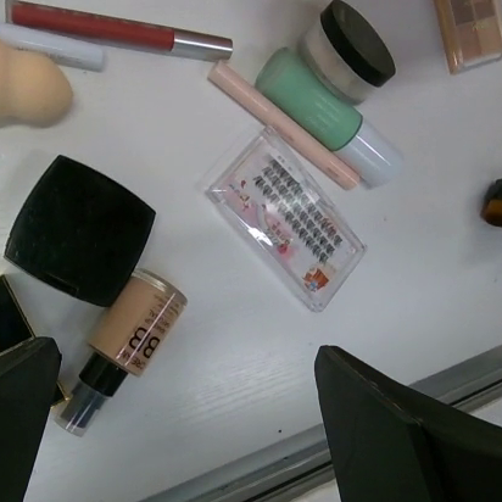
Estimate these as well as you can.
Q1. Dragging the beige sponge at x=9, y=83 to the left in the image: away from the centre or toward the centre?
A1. away from the centre

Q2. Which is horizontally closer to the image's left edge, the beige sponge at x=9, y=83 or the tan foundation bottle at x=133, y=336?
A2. the beige sponge

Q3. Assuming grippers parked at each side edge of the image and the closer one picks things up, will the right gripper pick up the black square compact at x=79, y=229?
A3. no

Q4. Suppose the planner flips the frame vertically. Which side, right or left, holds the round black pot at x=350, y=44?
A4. right

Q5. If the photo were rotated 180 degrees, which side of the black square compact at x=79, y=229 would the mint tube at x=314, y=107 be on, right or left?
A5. left

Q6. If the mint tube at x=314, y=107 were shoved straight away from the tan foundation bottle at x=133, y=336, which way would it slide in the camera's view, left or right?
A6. right

